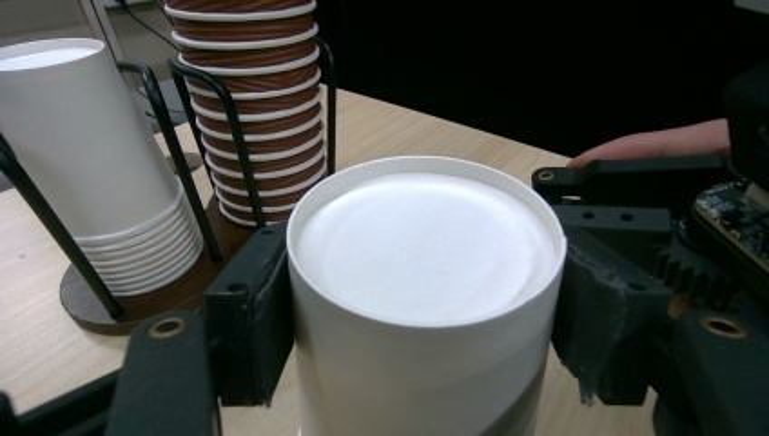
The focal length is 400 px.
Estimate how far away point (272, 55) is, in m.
0.23
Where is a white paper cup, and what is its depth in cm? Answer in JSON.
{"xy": [425, 242], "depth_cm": 8.6}
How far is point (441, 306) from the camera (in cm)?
7.3
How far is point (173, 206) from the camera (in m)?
0.24
